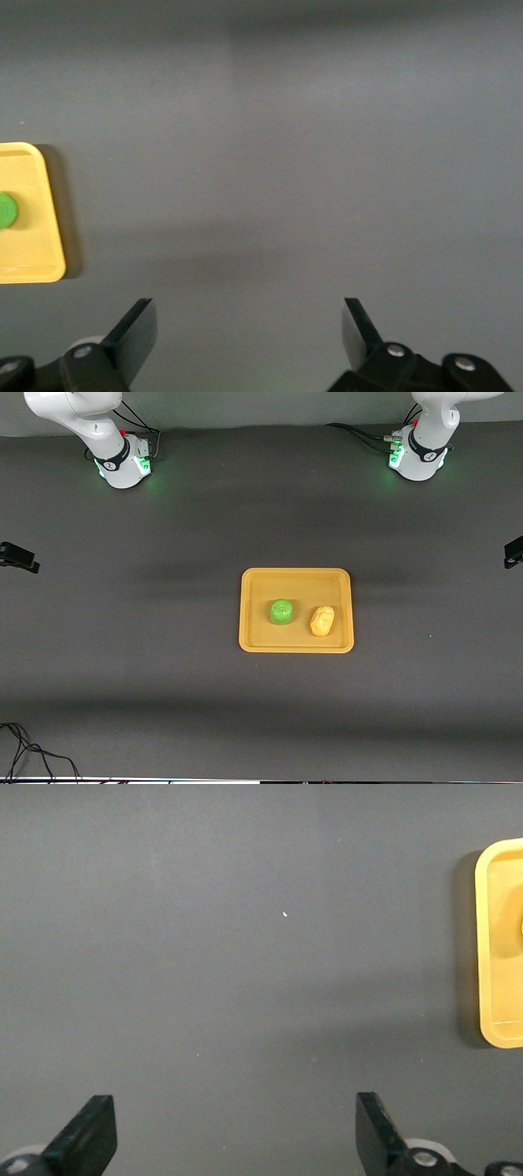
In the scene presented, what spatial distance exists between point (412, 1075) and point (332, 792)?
0.392 meters

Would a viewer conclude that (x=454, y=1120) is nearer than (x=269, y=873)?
No

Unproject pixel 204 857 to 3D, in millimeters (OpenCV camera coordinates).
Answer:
(-73, -157, 520)

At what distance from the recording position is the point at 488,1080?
572 millimetres

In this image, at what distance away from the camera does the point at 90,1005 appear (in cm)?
56.2

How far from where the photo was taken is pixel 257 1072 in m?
0.576

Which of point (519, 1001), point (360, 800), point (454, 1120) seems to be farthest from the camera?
point (454, 1120)

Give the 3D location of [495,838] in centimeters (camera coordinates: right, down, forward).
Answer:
(29.5, -17.8, 50.8)

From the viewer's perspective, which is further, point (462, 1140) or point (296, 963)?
point (462, 1140)

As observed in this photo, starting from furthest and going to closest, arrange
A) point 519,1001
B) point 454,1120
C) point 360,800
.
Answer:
point 454,1120 > point 519,1001 > point 360,800

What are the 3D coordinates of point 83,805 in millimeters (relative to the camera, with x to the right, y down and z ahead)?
(-225, -222, 510)

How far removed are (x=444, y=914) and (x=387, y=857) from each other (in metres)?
0.106

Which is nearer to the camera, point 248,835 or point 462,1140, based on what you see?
point 248,835

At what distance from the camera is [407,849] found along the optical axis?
20.19 inches

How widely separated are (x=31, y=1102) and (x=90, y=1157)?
0.551 meters

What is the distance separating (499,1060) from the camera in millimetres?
566

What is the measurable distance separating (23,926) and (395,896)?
0.491 m

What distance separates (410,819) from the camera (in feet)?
1.658

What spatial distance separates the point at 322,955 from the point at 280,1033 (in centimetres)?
12.0

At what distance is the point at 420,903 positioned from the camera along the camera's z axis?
1.725 ft

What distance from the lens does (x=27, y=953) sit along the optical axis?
0.549 m

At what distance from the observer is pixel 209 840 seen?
51.6cm

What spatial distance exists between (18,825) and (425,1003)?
579mm
